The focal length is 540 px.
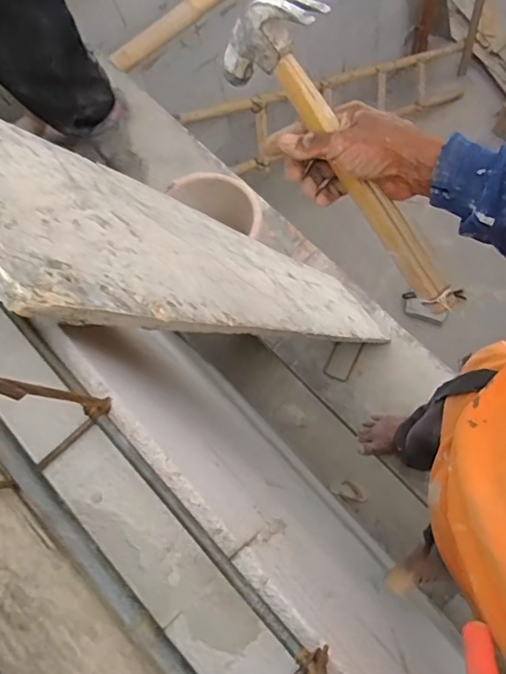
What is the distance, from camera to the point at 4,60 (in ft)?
3.644

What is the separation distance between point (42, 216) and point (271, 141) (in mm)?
206

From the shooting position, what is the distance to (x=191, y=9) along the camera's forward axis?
6.846 ft

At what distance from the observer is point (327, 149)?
43.6cm

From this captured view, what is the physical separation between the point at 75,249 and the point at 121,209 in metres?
0.156

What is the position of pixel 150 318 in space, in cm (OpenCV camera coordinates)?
(-7.1, -1.6, 41.8)

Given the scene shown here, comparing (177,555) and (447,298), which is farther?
(447,298)

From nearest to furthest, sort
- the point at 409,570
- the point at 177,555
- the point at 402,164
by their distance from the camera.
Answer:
the point at 177,555, the point at 402,164, the point at 409,570

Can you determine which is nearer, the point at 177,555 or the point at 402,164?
the point at 177,555

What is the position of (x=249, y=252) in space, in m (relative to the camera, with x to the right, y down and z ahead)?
(0.003, -0.141, 0.885)

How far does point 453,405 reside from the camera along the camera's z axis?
639 millimetres

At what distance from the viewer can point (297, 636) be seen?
30.0cm

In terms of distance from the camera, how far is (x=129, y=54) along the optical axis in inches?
80.56

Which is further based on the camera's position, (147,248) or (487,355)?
(487,355)

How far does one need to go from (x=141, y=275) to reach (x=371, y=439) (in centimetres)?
109.3

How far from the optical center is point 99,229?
0.471 metres

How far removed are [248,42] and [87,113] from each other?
108.3 centimetres

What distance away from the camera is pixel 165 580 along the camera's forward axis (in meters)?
0.326

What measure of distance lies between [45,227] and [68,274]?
0.054 m

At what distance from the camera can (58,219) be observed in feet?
1.401

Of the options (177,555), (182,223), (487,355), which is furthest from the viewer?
(182,223)

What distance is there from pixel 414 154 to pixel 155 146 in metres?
1.539

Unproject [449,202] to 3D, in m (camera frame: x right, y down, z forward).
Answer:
(0.169, -0.116, 0.432)
